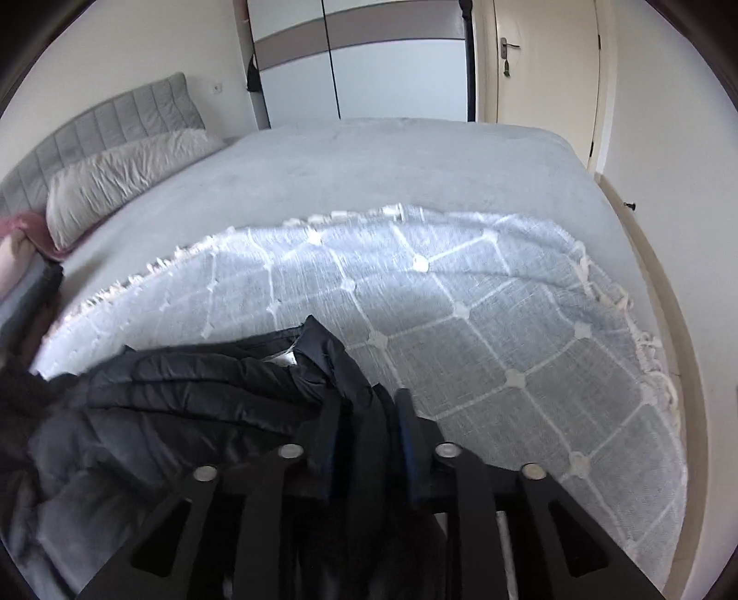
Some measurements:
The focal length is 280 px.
Between point [260, 434] and point [346, 81], which is nearer the lens?
Answer:
point [260, 434]
Point [168, 215] is how far from the camera (m)? A rough figure will do. Digits only.
Answer:
0.53
What's the depth of point [208, 106] in this frame (m)? A rough figure will do. Digits only.
Answer:
1.35
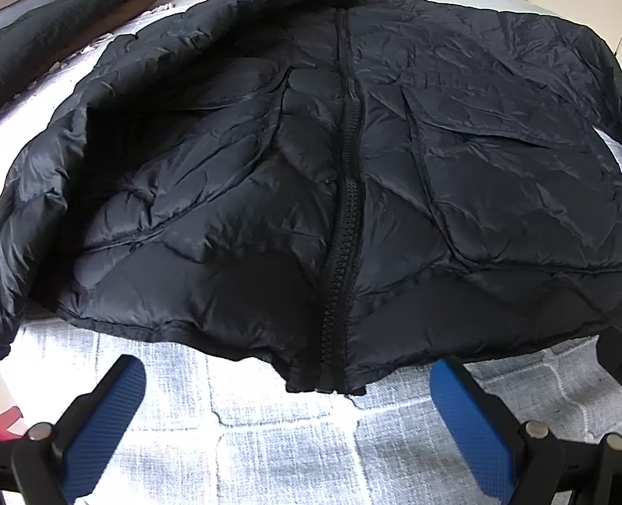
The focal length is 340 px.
Between point [560, 154] and point [208, 306], which is nearer the lens?
Answer:
point [208, 306]
Point [411, 66] is how far from the camera (m)? A rough figure will do. Digits only.
Answer:
0.30
What's the depth of point [261, 499] in this frame (m)? A rough figure will do. Digits only.
Answer:
0.13
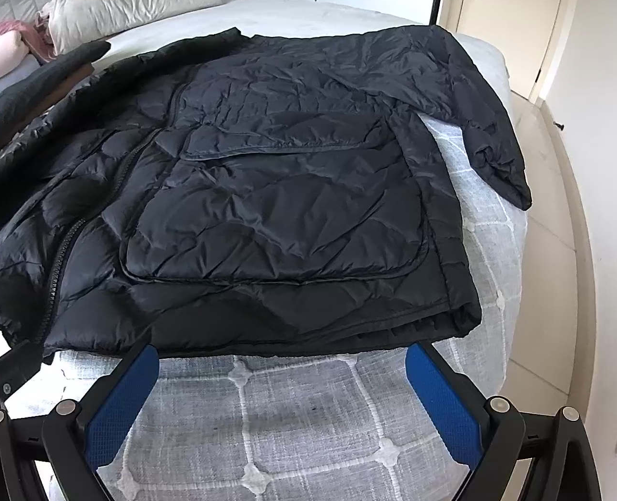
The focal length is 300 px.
Between point [235, 348] and point [351, 14], which is nearer the lens?
Answer:
point [235, 348]
Point [185, 244] is how far from the camera (m)? A rough figure will do. Digits only.
Answer:
0.18
What's the depth of point [332, 122] in this frame (m)? A rough figure will do. Digits only.
Answer:
0.26
